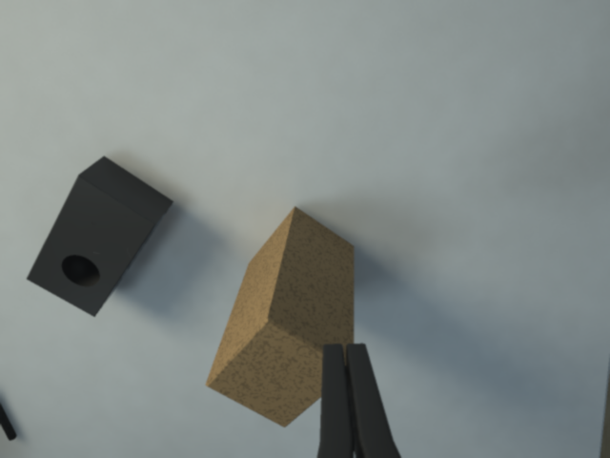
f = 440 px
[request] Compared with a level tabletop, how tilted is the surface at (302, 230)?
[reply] ~90 deg
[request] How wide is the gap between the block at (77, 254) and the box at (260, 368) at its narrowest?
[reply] ~1.9 inches
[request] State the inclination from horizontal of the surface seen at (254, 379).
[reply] ~0 deg
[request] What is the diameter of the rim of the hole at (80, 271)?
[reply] ~0.8 inches
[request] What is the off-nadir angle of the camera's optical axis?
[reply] ~31 deg
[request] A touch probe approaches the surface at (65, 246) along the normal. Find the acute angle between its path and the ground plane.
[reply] ~90 deg
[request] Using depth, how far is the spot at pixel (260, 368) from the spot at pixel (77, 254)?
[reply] ~4.5 inches
